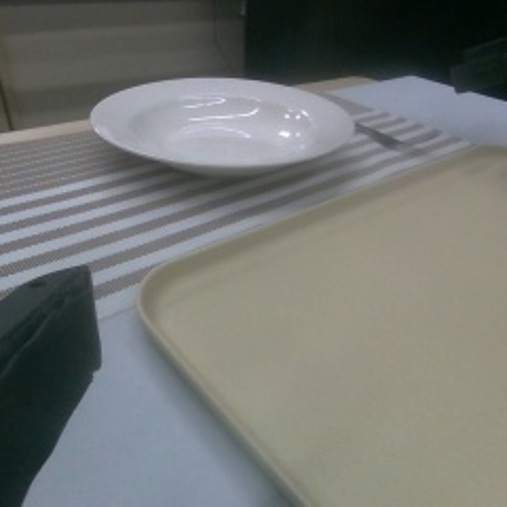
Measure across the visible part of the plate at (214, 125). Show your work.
True span ≈ 20.3 cm
Opposite edges: (94, 126), (351, 126)
Span in pixels = 351 - 94 = 257 px
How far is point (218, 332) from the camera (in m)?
0.216
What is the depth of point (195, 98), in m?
0.438
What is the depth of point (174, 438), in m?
0.172
